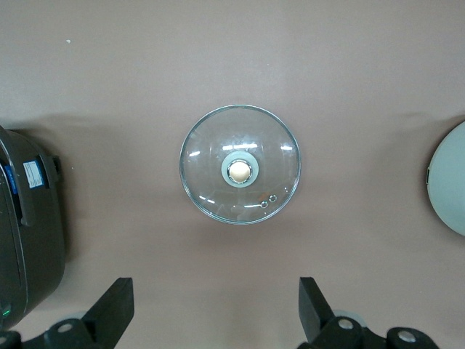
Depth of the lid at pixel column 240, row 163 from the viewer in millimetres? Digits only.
513
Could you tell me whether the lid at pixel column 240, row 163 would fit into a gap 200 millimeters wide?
no
